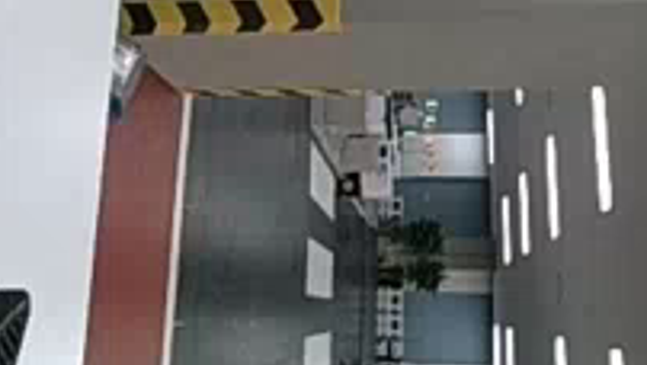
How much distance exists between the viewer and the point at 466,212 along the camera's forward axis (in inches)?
530.56

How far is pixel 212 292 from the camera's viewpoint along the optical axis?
143.81 inches

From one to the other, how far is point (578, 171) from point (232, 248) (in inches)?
175.70

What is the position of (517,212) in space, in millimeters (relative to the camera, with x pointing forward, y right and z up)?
(11186, 3047, -459)

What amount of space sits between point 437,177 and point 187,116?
1076.1cm

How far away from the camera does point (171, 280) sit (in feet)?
9.92

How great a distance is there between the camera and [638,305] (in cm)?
535.9

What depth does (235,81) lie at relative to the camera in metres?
2.79

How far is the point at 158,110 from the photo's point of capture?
2.83 m

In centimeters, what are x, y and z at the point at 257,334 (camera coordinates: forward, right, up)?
(462.3, -43.4, -98.2)

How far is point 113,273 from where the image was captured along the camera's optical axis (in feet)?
8.17

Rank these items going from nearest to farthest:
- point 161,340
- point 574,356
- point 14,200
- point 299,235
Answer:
point 14,200 < point 161,340 < point 299,235 < point 574,356

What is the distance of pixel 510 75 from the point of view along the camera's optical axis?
266.5cm

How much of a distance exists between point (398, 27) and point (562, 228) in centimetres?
642.5

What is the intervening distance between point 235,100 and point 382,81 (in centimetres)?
150.1

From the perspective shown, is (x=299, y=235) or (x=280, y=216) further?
(x=299, y=235)

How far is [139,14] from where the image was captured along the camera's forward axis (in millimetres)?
2280

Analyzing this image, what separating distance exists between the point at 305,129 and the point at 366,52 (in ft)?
12.79

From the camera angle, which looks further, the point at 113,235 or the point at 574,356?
the point at 574,356

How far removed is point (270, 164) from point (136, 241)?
2316mm

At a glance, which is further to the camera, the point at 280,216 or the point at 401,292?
the point at 401,292

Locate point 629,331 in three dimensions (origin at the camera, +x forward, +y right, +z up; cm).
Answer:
(561.4, 238.0, -115.0)

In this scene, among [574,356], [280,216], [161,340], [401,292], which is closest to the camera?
[161,340]
